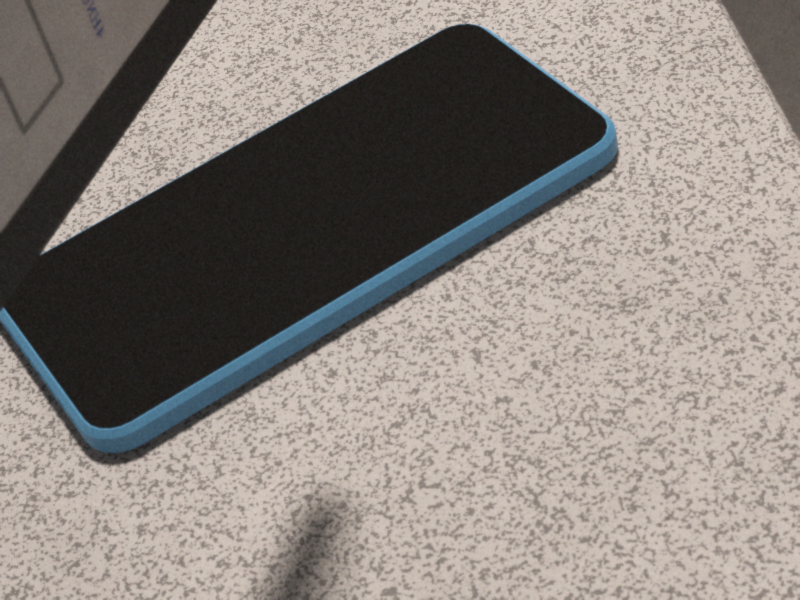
**Question:** In the actual world, pixel 279,191 is how far from pixel 732,190? In mm, please. Format: JSON
**Answer:** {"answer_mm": 117}

**Question:** How far does pixel 24,459 lie from the point of view of this shot? In mm, please. Format: JSON
**Answer:** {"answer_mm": 431}

**Question:** How far does pixel 14,330 lie from the point of view of this shot? In mm, please. Format: JSON
**Answer:** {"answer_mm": 453}

**Question:** distance camera the phone at 298,231
In mm, please. Format: JSON
**Answer:** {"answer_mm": 456}

